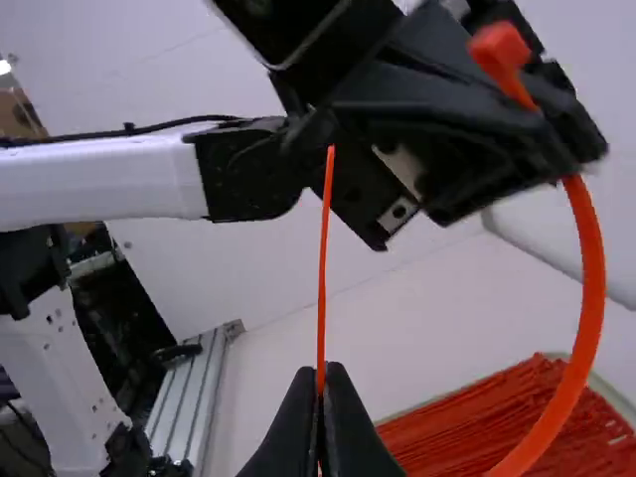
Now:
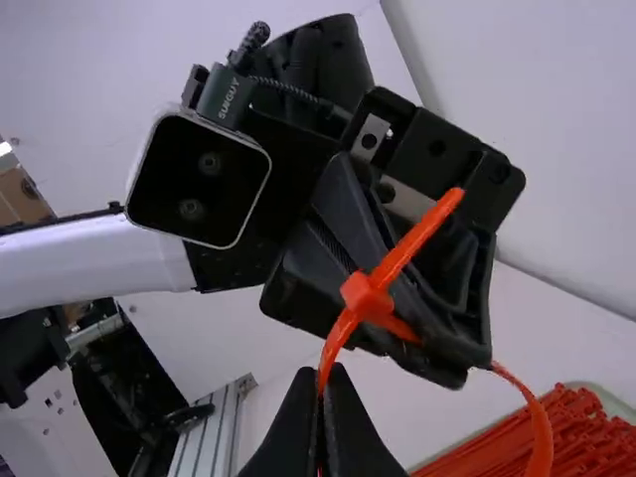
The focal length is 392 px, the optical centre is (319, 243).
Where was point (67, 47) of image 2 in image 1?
out of view
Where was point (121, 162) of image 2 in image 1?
[124, 93]
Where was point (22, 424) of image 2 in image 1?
[23, 337]
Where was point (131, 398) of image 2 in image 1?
[119, 334]
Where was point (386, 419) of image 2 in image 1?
[368, 372]
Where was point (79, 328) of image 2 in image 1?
[70, 262]
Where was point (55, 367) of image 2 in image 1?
[56, 286]
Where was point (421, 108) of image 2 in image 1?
moved
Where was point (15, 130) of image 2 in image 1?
[12, 46]
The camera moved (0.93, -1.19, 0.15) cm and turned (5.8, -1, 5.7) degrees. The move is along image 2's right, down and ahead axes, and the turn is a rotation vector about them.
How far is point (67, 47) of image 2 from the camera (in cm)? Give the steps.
Match in image 1: out of view, so can't triangulate
Estimated depth ≈ 70.9 cm
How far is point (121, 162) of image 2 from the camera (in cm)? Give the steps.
Match in image 1: (124, 93)
Lens distortion: small
With the camera's turn undone = (124, 93) rotated by (-5.8, 1, -5.7) degrees = (127, 157)
Parallax in x = 127 − 121 = 6 px, too small to triangulate
Estimated depth ≈ 76.2 cm
